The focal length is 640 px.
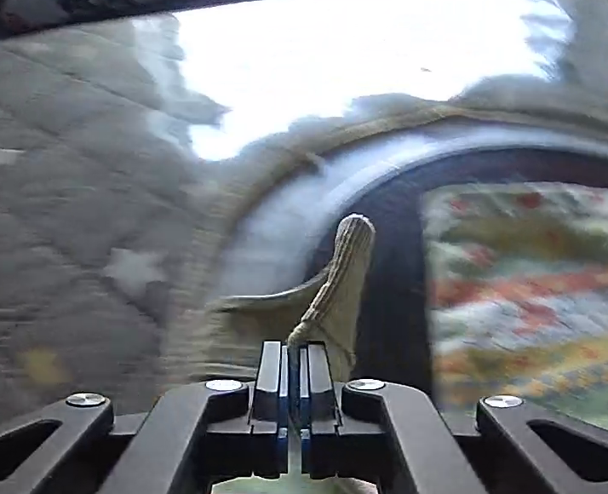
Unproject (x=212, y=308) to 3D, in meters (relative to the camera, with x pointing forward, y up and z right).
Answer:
(0.253, -0.025, -0.037)

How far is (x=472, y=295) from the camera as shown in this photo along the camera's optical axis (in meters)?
0.25

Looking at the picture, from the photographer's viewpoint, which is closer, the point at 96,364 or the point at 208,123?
the point at 96,364

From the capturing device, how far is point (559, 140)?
0.33 metres

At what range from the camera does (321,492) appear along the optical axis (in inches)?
7.64

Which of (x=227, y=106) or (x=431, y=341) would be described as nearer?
(x=431, y=341)

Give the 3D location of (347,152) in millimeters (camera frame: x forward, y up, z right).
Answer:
(329, 49, 23)

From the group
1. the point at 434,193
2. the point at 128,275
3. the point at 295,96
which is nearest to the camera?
the point at 128,275

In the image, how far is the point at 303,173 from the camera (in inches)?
12.52

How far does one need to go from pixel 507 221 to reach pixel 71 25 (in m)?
1.34

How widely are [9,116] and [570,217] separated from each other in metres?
0.34

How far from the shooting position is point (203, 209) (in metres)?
0.30

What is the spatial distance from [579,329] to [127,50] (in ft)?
1.19

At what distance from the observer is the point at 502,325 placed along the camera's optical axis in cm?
23.6

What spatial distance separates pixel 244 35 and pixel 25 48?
182 millimetres

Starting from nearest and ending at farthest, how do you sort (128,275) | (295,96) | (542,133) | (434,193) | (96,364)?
(96,364)
(128,275)
(434,193)
(542,133)
(295,96)

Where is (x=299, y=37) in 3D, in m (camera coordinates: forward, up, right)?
(0.436, 0.149, -0.003)

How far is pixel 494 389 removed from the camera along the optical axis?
21.3cm

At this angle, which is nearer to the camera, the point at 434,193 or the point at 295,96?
the point at 434,193

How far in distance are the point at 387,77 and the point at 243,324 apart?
21.0 cm

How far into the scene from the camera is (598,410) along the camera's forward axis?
20.2 centimetres

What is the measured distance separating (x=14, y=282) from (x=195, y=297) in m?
0.09

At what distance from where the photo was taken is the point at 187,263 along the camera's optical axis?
272 mm
